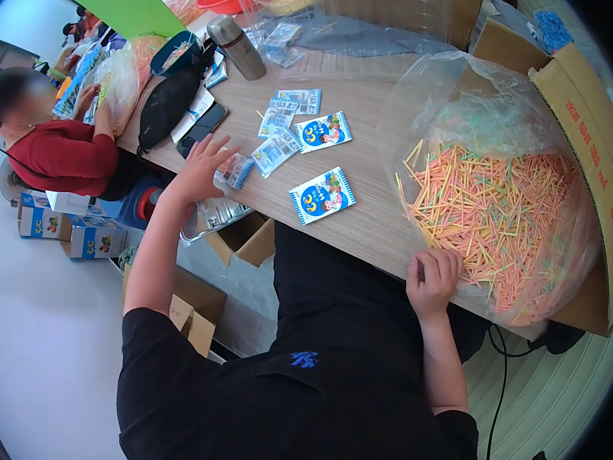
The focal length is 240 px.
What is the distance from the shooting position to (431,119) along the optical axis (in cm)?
35.1

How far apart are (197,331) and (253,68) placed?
3.190ft

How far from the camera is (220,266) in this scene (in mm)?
1136

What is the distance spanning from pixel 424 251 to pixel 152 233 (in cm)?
44.1

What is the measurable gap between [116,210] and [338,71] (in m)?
0.99

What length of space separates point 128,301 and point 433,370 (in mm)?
536

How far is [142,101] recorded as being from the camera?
23.50 inches

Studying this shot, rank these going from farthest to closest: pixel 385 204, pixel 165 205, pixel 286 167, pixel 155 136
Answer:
pixel 155 136, pixel 286 167, pixel 385 204, pixel 165 205

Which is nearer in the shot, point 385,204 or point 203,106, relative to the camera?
point 385,204

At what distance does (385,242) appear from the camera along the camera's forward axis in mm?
408

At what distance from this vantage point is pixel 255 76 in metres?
0.49

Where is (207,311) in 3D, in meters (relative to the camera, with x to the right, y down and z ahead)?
(-0.515, 0.433, 1.112)

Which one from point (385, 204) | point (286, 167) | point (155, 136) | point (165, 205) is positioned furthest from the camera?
point (155, 136)

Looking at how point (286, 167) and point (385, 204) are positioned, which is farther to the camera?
point (286, 167)

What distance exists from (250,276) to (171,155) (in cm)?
72.1

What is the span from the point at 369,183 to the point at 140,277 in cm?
43.1

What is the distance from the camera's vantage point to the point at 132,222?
82.4 centimetres

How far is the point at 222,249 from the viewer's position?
88.1 cm

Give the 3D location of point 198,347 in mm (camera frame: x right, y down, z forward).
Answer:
(-459, 519, 864)

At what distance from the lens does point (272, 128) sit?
1.522 ft

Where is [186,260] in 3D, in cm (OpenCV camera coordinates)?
(-64.4, 16.6, 115.1)

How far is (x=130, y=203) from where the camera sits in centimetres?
77.4
